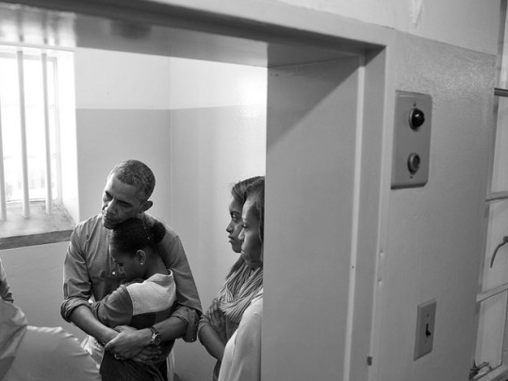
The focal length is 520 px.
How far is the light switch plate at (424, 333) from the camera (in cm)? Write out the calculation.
Edges: (426, 302), (422, 357)
Actual size ≈ 13.3 cm
Size in pixels = √((426 - 422)² + (357 - 302)²) = 55 px
Distance = focal length · actual size / size in pixels = 520 · 13.3 / 55 = 125.7 cm
